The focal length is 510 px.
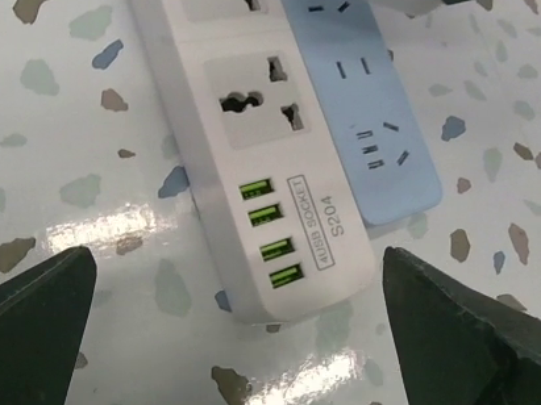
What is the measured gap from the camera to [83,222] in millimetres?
182

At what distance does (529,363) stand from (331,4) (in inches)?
7.03

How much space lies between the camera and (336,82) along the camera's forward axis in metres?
0.21

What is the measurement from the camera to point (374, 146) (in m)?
0.21

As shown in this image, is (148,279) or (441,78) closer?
(148,279)

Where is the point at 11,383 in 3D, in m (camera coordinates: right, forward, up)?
(-0.050, 0.100, -0.035)

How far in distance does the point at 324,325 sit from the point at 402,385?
0.140 feet

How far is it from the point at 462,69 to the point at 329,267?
0.520ft

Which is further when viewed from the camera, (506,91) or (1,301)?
(506,91)

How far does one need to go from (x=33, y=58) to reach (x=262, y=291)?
0.12m

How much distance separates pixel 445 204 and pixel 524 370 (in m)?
0.18

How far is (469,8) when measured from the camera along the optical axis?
0.29 metres

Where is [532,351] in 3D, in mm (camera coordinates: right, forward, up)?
(39, 77, -22)

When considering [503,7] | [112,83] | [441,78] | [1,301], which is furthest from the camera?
[503,7]

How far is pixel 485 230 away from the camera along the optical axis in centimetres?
25.4

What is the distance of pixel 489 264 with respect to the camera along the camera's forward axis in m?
0.25

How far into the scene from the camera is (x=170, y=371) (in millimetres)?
182

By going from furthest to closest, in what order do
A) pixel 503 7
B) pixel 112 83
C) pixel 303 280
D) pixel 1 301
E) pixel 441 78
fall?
pixel 503 7, pixel 441 78, pixel 112 83, pixel 303 280, pixel 1 301

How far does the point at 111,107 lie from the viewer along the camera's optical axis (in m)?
0.20

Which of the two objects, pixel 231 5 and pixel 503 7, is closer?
pixel 231 5

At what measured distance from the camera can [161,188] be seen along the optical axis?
196mm

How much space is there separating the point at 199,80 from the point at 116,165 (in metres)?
0.05

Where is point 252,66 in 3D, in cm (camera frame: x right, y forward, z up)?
(-0.7, 18.7, 5.0)
